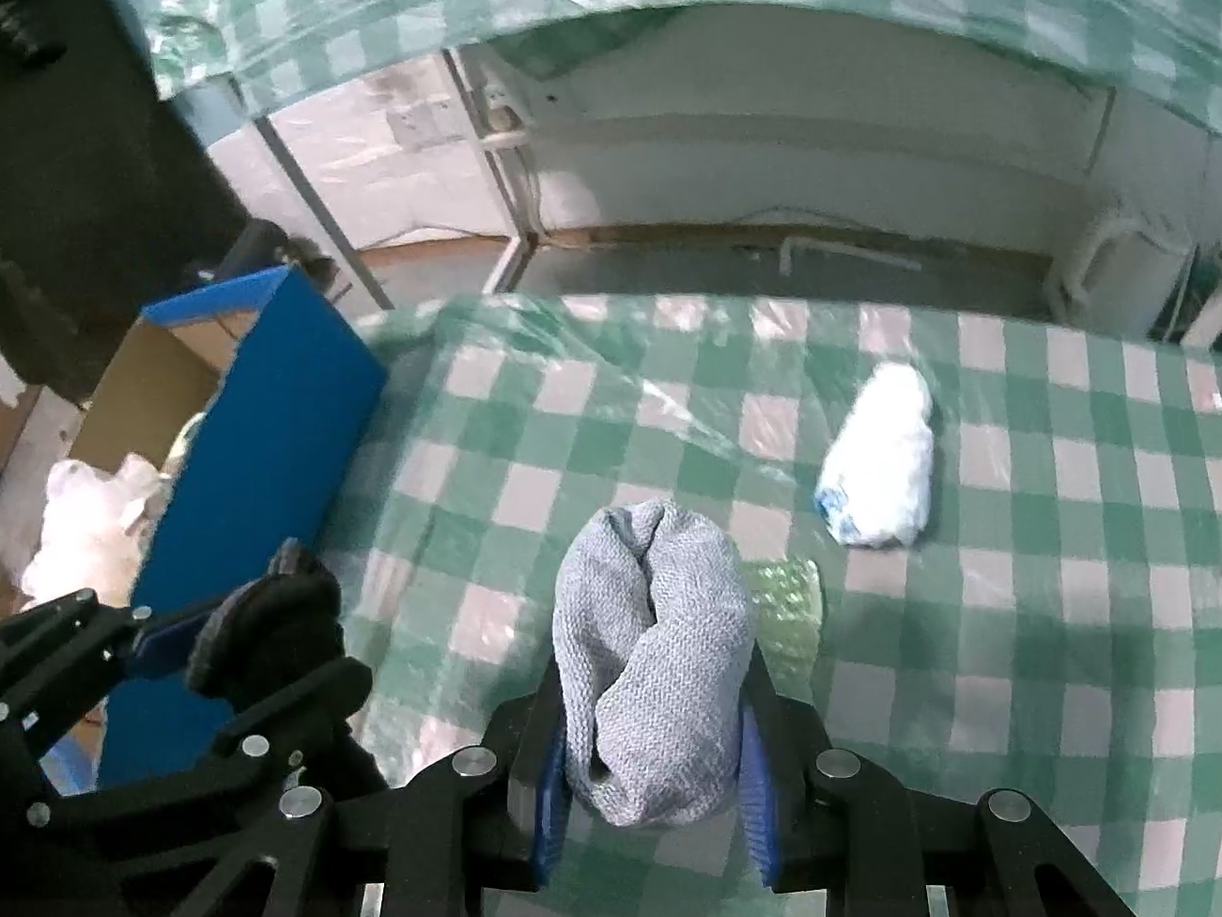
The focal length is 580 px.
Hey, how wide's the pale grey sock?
Just about 1.3 inches.

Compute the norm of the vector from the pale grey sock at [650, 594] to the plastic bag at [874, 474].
Roughly 6.5 inches in a straight line.

